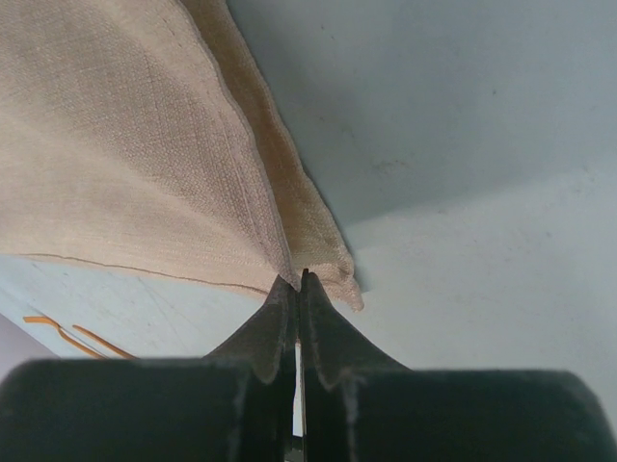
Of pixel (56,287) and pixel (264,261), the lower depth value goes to pixel (264,261).
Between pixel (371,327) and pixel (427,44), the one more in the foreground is pixel (427,44).
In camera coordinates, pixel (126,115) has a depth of 151 mm.
